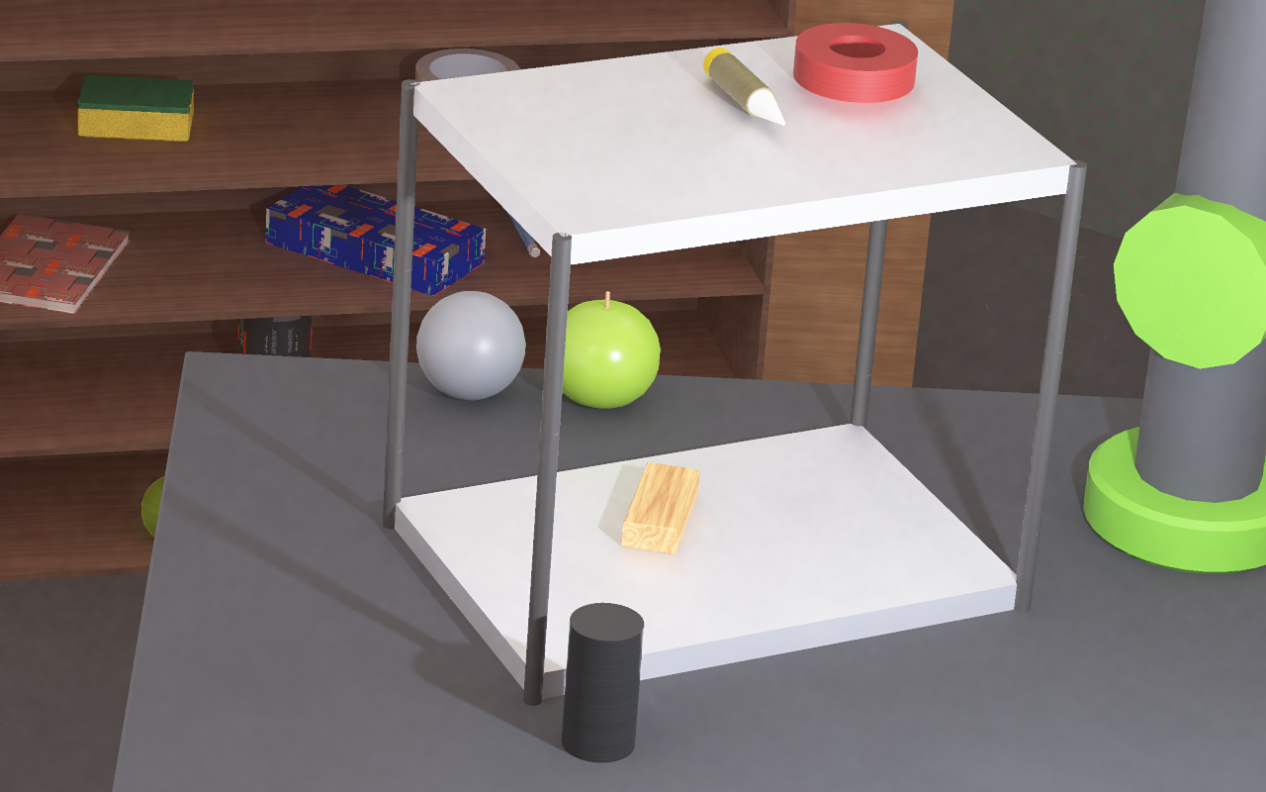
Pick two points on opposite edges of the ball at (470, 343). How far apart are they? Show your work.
True size ≈ 6.6 cm
Opposite edges: (470, 291), (470, 399)
Apparent size = 399 - 291 = 108 px
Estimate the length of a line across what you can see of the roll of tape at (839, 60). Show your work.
True size ≈ 6.8 cm
Opposite edges: (794, 56), (916, 69)
Apparent size = √((916 - 794)² + (69 - 56)²) = 123 px
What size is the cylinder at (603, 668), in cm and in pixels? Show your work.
True size ≈ 8.4 cm
Opposite edges: (597, 761), (608, 603)
Apparent size = √((608 - 597)² + (761 - 603)²) = 158 px
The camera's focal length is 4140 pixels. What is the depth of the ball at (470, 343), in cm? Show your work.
Distance from the camera = focal length × true size / apparent size = 4140 × 6.6 / 108 = 253.0 cm
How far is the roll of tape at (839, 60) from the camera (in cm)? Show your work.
Distance from the camera = focal length × true size / apparent size = 4140 × 6.8 / 123 = 228.9 cm
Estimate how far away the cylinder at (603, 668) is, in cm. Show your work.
Distance from the camera = focal length × true size / apparent size = 4140 × 8.4 / 158 = 220.1 cm
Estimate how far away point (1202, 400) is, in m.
2.385
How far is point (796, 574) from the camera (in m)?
2.345
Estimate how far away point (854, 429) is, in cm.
250.6
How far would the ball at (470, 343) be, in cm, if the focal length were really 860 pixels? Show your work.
Distance from the camera = focal length × true size / apparent size = 860 × 6.6 / 108 = 52.6 cm
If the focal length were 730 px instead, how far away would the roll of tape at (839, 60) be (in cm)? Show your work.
Distance from the camera = focal length × true size / apparent size = 730 × 6.8 / 123 = 40.4 cm
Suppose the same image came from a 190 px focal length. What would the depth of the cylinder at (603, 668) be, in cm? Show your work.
Distance from the camera = focal length × true size / apparent size = 190 × 8.4 / 158 = 10.1 cm
